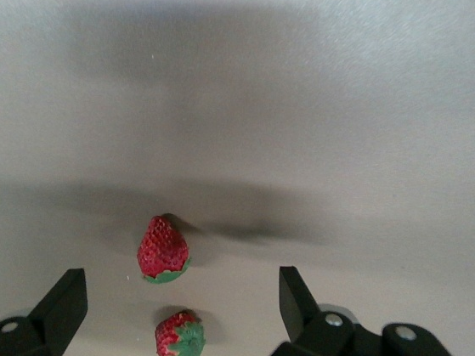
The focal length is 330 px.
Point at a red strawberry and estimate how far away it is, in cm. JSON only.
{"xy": [162, 255], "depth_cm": 18.5}
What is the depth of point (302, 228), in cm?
18.8
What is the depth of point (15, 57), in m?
0.181
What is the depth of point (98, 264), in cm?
22.7
